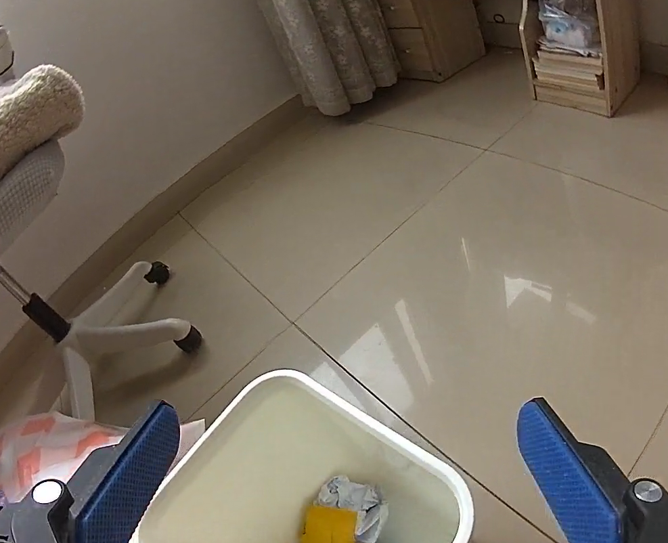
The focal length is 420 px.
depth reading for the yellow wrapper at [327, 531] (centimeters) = 39
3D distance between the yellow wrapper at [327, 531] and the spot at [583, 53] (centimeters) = 110
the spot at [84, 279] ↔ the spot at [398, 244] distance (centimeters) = 103
